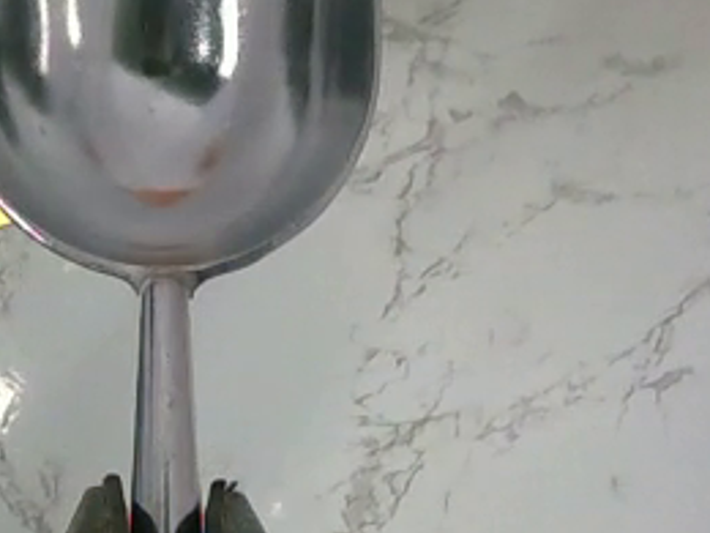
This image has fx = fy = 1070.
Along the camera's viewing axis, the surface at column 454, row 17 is 25.6 centimeters out.
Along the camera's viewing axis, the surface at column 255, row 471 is 32.1 centimeters out.
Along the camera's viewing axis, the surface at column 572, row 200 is 28.2 centimeters out.
